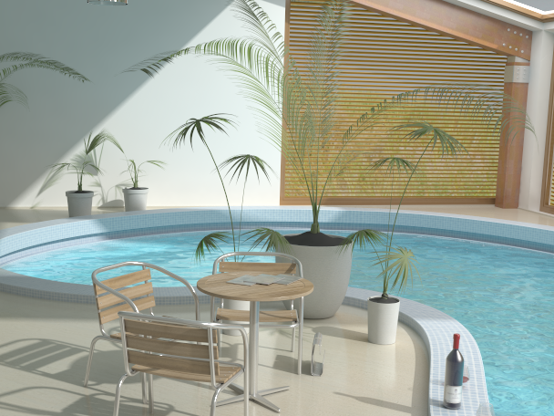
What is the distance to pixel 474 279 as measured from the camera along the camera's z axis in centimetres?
968

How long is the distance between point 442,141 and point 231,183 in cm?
804

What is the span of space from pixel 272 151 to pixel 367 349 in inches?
311

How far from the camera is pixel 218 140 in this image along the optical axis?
1332cm

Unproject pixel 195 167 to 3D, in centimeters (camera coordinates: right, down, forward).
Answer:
(-134, -66, 1329)

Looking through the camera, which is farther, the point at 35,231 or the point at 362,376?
the point at 35,231

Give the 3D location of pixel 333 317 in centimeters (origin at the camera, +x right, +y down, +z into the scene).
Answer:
(47, 93, 682)

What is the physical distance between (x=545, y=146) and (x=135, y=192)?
7.03m

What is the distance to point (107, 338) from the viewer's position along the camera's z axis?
4.89 metres

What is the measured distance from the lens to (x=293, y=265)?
5.69 m

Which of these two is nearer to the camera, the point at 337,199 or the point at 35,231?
the point at 35,231

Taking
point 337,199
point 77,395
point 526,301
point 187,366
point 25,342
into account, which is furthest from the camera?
point 337,199

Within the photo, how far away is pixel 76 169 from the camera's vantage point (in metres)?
12.8

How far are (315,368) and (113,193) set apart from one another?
8187 mm

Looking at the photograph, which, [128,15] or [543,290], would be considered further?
[128,15]

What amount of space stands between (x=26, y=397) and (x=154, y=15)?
9.02m

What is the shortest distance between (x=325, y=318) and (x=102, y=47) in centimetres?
752

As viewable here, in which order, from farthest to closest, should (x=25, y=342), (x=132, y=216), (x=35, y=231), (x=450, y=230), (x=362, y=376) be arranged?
(x=450, y=230) → (x=132, y=216) → (x=35, y=231) → (x=25, y=342) → (x=362, y=376)

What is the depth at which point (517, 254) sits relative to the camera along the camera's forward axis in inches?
447

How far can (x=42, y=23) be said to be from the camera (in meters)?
12.4

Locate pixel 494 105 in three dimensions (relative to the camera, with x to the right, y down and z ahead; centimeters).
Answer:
(397, -187, 1491)

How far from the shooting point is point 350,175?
21272 millimetres

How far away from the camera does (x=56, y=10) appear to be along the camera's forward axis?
1245 cm
